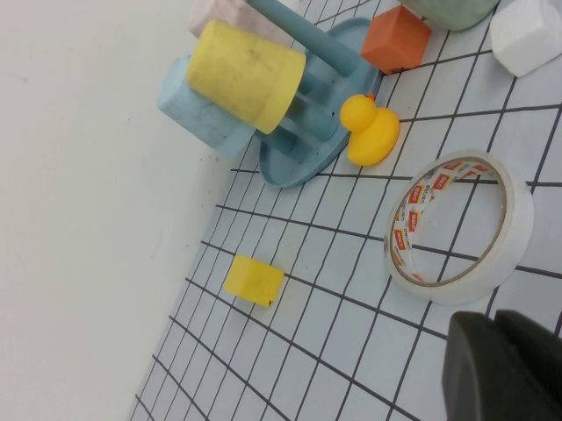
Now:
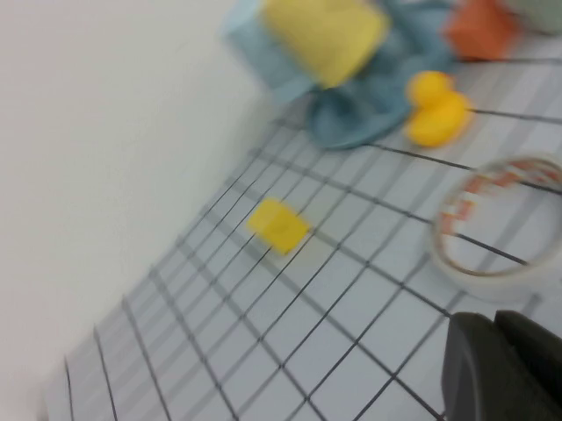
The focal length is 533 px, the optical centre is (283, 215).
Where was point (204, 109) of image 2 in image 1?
[158, 184]
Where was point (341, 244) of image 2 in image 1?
[315, 280]
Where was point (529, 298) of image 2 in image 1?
[491, 293]
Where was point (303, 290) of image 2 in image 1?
[293, 339]
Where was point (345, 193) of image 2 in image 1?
[307, 228]
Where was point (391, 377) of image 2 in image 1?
[390, 407]
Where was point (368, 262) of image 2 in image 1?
[342, 294]
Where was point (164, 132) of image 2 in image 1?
[127, 218]
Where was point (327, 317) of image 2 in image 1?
[321, 361]
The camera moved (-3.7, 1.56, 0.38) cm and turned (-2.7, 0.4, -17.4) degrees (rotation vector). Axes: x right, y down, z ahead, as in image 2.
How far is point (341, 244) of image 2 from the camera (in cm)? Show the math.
Match in image 1: (315, 280)
Lens distortion: small
Without the rotation = (315, 280) rotated by (2.7, -0.4, 17.4) degrees = (294, 261)
Disparity in x = 294 − 341 = -47 px
Pixels from centre = 294 − 283 = 11 px
Depth = (focal length × move right − pixels from centre × move ahead) / disparity = (533 × (-3.7) − 11 × 0.38) / (-47) = (-1972.1 − 4.18) / (-47) = -1976.28 / (-47) = 42.0 cm
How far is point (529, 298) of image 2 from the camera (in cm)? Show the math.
Match in image 1: (491, 293)
Lens distortion: small
Without the rotation = (491, 293) rotated by (2.7, -0.4, 17.4) degrees = (456, 325)
Disparity in x = 456 − 529 = -73 px
Pixels from centre = 456 − 283 = 173 px
Depth = (focal length × move right − pixels from centre × move ahead) / disparity = (533 × (-3.7) − 173 × 0.38) / (-73) = (-1972.1 − 65.74) / (-73) = -2037.84 / (-73) = 27.9 cm
